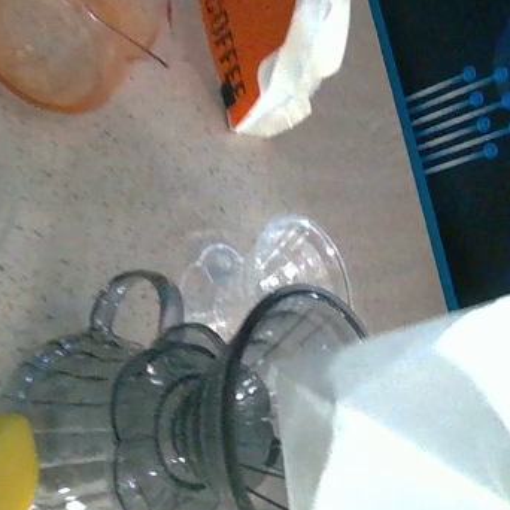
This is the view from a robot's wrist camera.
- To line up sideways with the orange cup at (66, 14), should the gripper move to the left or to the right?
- Left.
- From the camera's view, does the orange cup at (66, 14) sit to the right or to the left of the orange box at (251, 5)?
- Left.
